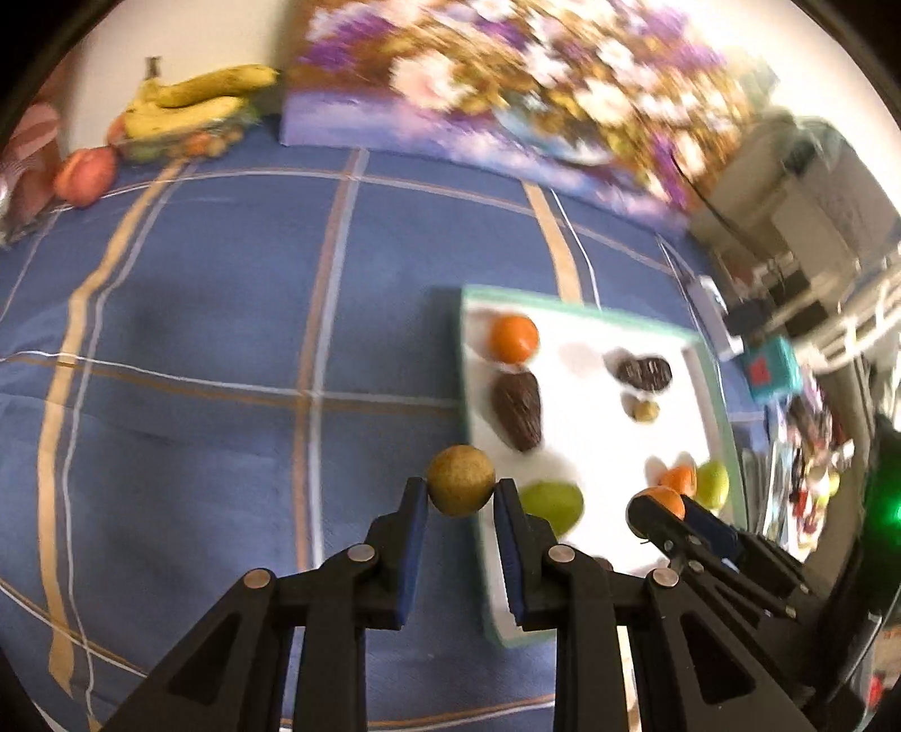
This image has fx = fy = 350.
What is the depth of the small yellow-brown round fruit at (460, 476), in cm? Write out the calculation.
Actual size ~ 2.5 cm
Edges: (456, 445), (466, 515)
Apparent size = sqrt((466 - 456)**2 + (515 - 445)**2) = 71 px
Depth = focal length * actual size / apparent size = 350 * 2.5 / 71 = 12.3 cm
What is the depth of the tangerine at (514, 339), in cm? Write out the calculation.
Actual size ~ 3.4 cm
Edges: (490, 339), (539, 339)
Apparent size = 539 - 490 = 49 px
Depth = focal length * actual size / apparent size = 350 * 3.4 / 49 = 24.3 cm
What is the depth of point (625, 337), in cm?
29.9
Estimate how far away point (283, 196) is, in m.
0.245
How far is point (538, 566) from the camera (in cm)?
7.4
